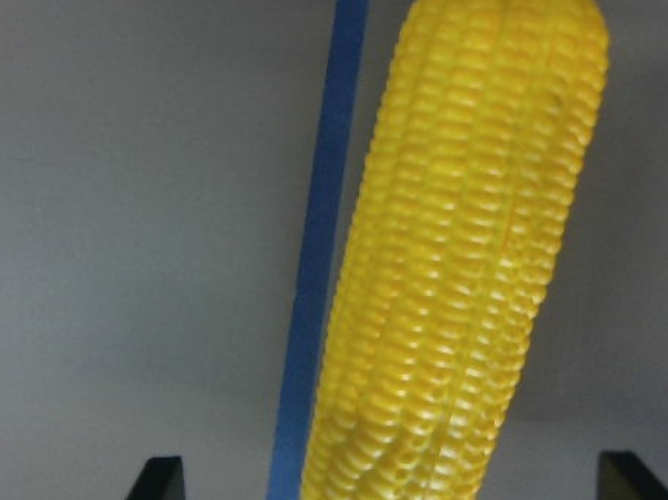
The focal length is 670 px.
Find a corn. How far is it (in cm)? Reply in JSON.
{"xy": [489, 112], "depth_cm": 15.7}
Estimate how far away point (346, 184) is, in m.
0.207
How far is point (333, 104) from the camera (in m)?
0.208
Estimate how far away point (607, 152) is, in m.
0.192
